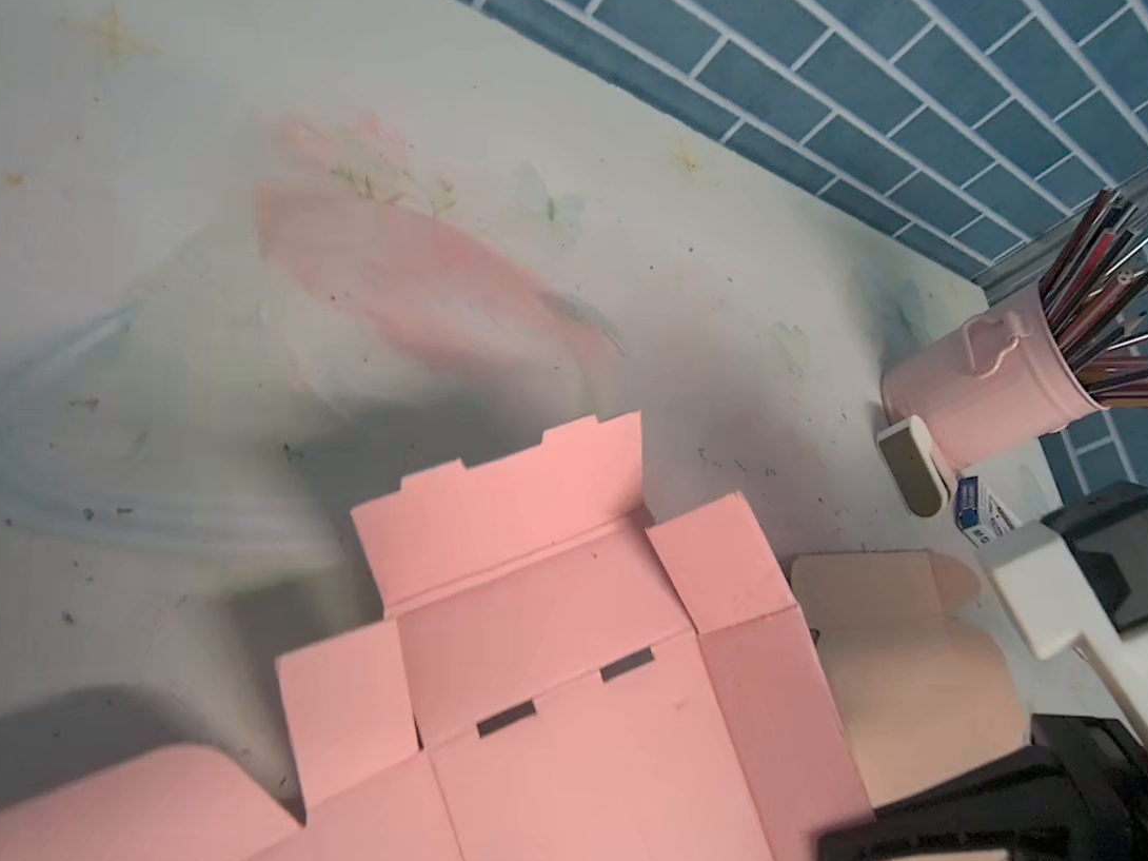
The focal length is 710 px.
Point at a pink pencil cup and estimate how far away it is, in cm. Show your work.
Location: (993, 391)
Edge pixels: (952, 332), (1012, 446)
Span in pixels = √((1012 − 952)² + (446 − 332)²) = 129 px
Real span ≈ 8.6 cm
Depth = focal length × real span / span in pixels = 710 × 8.6 / 129 = 47.3 cm
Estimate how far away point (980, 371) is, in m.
0.479
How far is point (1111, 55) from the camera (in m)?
0.556
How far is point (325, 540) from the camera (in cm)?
25.1
